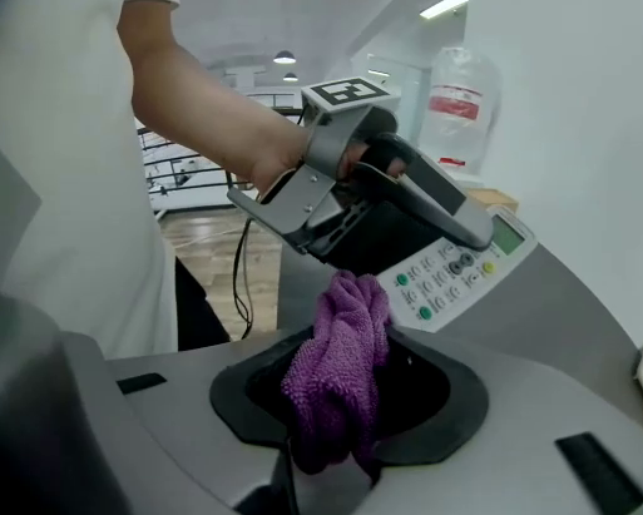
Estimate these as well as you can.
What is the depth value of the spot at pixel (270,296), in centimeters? 122.6 cm.
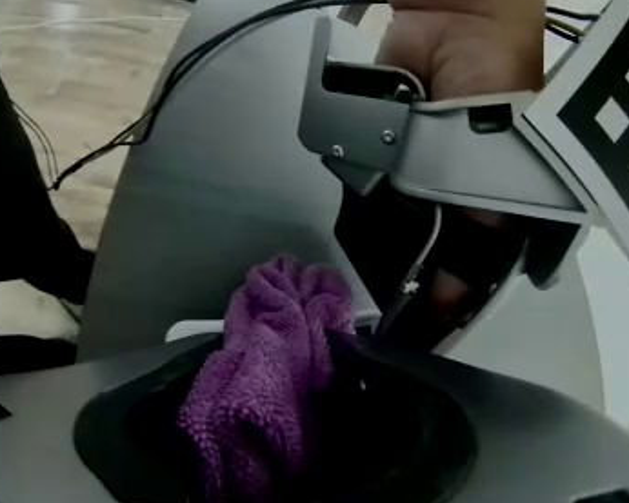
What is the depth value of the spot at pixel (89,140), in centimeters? 76.6 cm.
